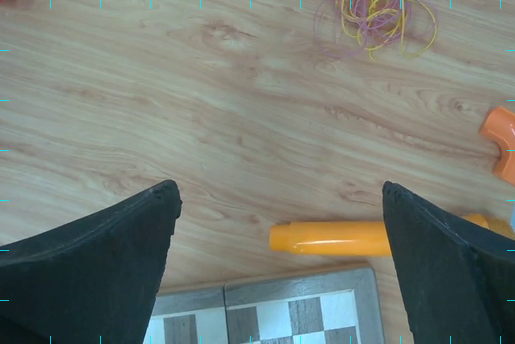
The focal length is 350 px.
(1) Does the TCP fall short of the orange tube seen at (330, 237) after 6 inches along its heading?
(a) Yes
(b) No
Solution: b
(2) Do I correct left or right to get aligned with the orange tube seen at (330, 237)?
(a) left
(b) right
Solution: b
